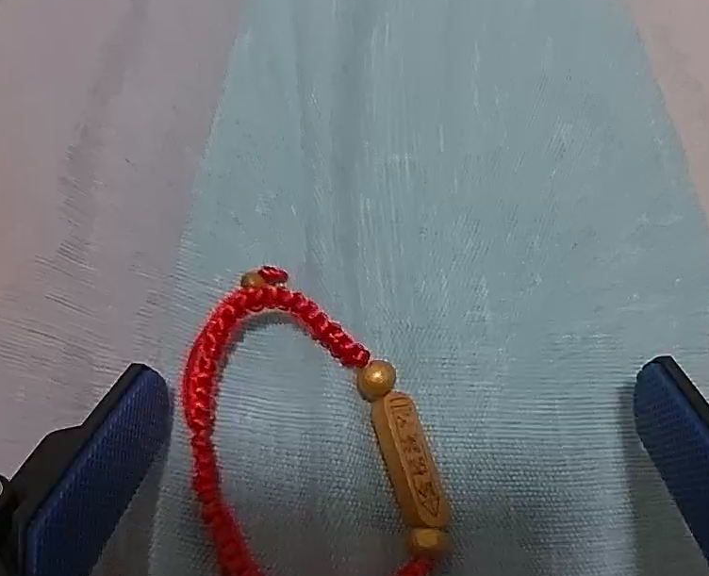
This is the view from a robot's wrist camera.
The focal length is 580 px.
Prompt: Between the surface at (x=295, y=315) and the surface at (x=435, y=416), what's the distance in centimeters? Number only.
Response: 3.8

Prompt: What is the true 3D distance from the surface at (x=615, y=68) to the surface at (x=588, y=338) in centimeters? Number only.
Response: 9.2

Prompt: closest to cam between the surface at (x=251, y=161) and the surface at (x=435, y=416)?
Response: surface at (x=435, y=416)

Prompt: The surface at (x=251, y=161) and the surface at (x=510, y=403): distance in centimeters? Number only.
Response: 9.0

Prompt: Camera-to-surface at (x=295, y=315) range in centimeters? Number only.
Response: 13.0

